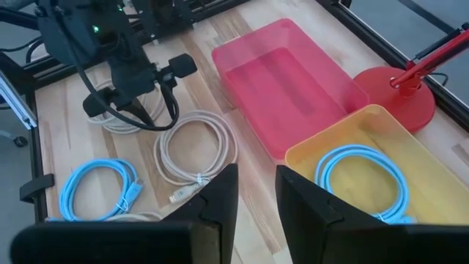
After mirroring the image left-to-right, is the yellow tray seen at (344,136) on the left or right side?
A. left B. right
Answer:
A.
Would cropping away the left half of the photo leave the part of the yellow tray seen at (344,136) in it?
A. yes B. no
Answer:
A.
